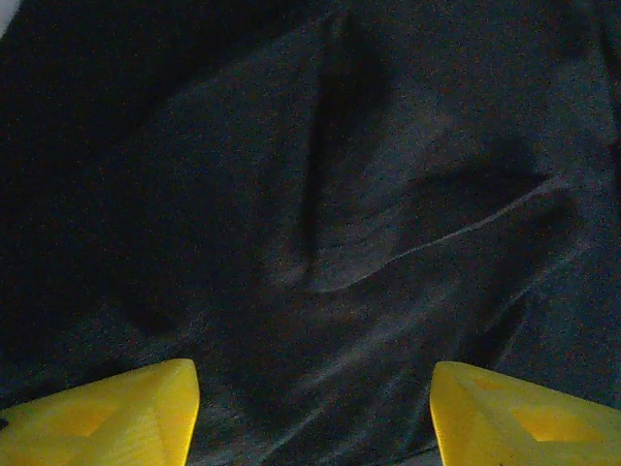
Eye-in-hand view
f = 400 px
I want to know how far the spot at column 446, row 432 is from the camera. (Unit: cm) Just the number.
8.5

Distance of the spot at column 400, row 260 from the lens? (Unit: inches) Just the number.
6.1

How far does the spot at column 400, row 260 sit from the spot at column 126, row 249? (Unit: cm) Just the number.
10.0

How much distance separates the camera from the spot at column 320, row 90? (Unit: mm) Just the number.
116

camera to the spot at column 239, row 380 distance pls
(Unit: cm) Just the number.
11.5

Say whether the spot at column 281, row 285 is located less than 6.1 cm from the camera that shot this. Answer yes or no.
no

